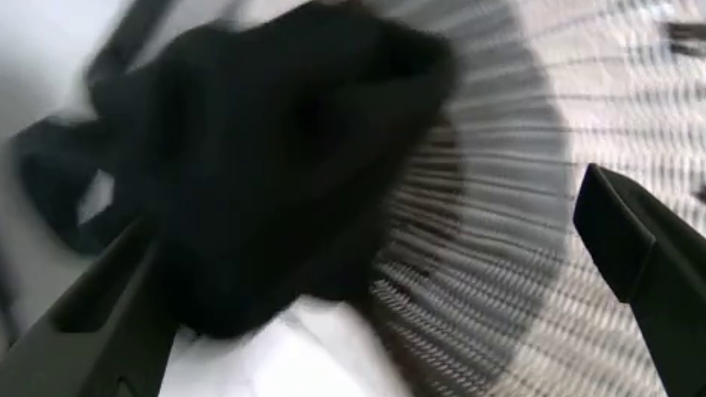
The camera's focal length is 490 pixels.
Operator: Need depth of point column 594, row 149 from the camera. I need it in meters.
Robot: 0.456 m
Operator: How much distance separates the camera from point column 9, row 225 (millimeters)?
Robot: 520 mm
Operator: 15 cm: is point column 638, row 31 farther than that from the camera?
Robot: Yes
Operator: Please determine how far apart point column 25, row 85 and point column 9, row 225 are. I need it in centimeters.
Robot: 14.7 cm
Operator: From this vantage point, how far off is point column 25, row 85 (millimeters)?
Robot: 512 mm
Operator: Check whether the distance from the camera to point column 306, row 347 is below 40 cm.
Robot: No
